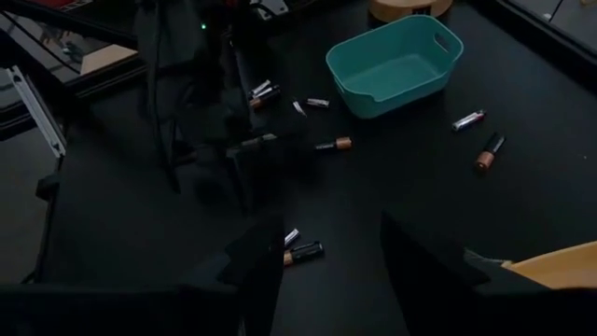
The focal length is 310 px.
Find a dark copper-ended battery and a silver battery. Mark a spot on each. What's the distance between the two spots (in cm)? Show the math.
Dark copper-ended battery: at (486, 158), depth ≈ 33.0 cm
Silver battery: at (476, 116), depth ≈ 36.6 cm
Offset in the image plane ≈ 5.3 cm
Depth offset = 36.6 - 33.0 = 3.6 cm
Straight-line distance = √(offset in the image plane² + depth offset²) = √(5.3² + 3.6²) = 6.4 cm
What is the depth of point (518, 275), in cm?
6.1
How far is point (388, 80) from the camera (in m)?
0.43
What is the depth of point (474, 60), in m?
0.43
